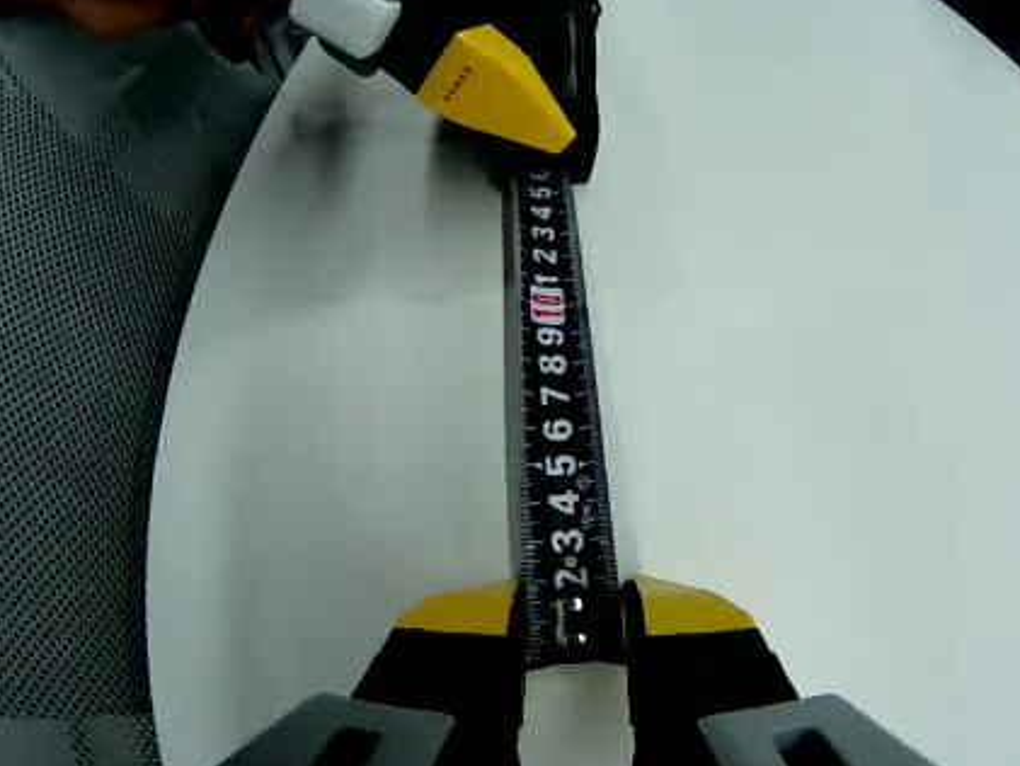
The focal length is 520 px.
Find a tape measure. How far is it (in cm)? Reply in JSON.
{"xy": [570, 582], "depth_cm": 11.1}
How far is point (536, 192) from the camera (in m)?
0.174
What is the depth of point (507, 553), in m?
0.131
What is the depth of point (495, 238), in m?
0.183
